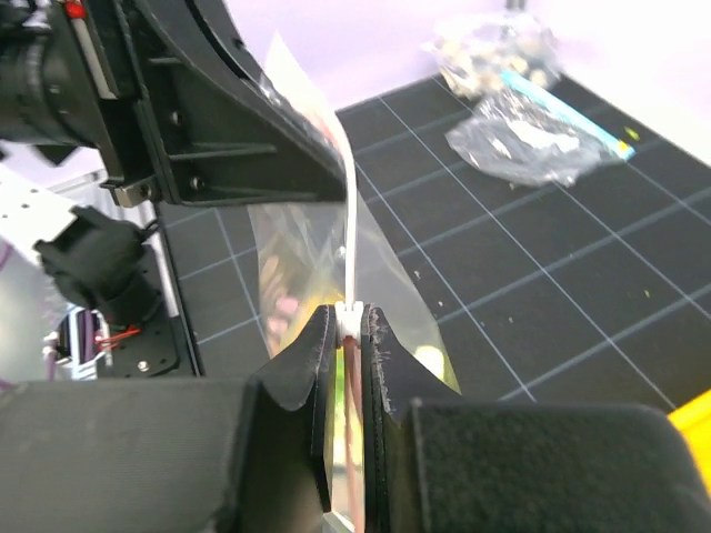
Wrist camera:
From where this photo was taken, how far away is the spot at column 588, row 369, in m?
About 0.431 meters.
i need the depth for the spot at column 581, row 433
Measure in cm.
It's 3.5 centimeters away.
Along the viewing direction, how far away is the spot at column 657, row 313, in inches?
About 18.0 inches from the camera.
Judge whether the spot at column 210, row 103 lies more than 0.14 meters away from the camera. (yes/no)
yes
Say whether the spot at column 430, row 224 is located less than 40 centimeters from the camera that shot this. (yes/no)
no
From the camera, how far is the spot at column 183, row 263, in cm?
Approximately 57.1 centimeters.
